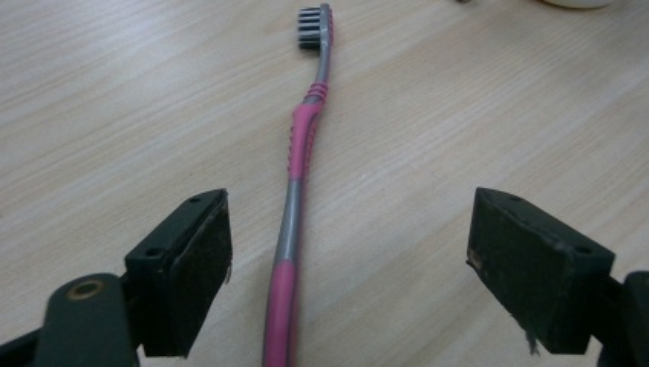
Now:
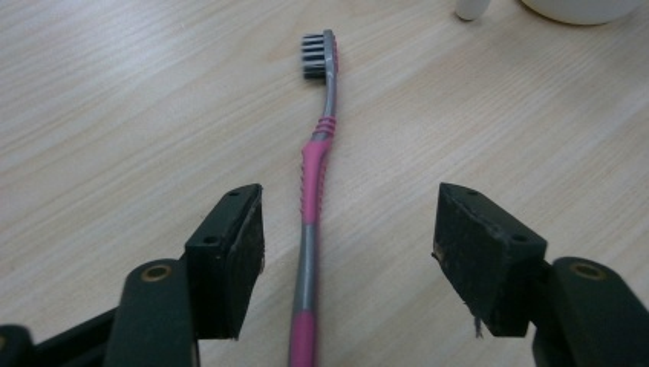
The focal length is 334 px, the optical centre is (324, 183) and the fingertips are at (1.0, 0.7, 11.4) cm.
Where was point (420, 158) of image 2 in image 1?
[410, 126]
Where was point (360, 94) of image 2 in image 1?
[354, 65]
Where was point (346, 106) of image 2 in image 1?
[340, 76]
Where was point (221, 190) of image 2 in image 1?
[211, 150]
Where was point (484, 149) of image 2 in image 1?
[474, 120]
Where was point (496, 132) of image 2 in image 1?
[487, 105]
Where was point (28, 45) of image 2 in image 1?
[31, 11]
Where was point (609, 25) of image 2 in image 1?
[605, 9]
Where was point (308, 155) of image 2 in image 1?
[298, 116]
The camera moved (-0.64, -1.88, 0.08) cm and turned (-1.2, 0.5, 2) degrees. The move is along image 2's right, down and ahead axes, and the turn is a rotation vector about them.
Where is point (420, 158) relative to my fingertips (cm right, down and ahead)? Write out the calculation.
Same point in image 1: (410, 126)
Lens distortion: small
Corrected for the turn = (410, 126) rotated by (1.2, -0.5, -2) degrees = (405, 116)
Shift in y = 116 - 158 = -42 px
Pixels from centre = 116 - 183 = -67 px
Depth = (focal length * move down - pixels from centre * move ahead) / shift = (334 * (-1.88) - (-67) * 0.08) / (-42) = (-627.92 - (-5.36)) / (-42) = -622.56 / (-42) = 14.8 cm
Right of the camera = (x - centre x) * depth / focal length = (420 - 324) * 14.8 / 334 = 4.3 cm
Down from the camera = (y - centre y) * depth / focal length = (158 - 183) * 14.8 / 334 = -1.1 cm
Offset = (right, down, depth) - fingertips = (4.3, -1.1, 14.8) - (1.0, 0.7, 11.4) = (3.3, -1.8, 3.4) cm
If I closed now, would that point be between the fingertips? no
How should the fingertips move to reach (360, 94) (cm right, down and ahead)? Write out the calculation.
Same point in image 1: (354, 65)
Lens distortion: small
Corrected for the turn = (354, 65) rotated by (1.2, -0.5, -2) degrees = (347, 56)
Shift in y = 56 - 94 = -38 px
Pixels from centre = 56 - 183 = -127 px
Depth = (focal length * move down - pixels from centre * move ahead) / shift = (334 * (-1.88) - (-127) * 0.08) / (-38) = (-627.92 - (-10.16)) / (-38) = -617.76 / (-38) = 16.3 cm
Right of the camera = (x - centre x) * depth / focal length = (360 - 324) * 16.3 / 334 = 1.8 cm
Down from the camera = (y - centre y) * depth / focal length = (94 - 183) * 16.3 / 334 = -4.3 cm
Offset = (right, down, depth) - fingertips = (1.8, -4.3, 16.3) - (1.0, 0.7, 11.4) = (0.8, -5.0, 4.9) cm
If I closed now, would that point be between the fingertips? no
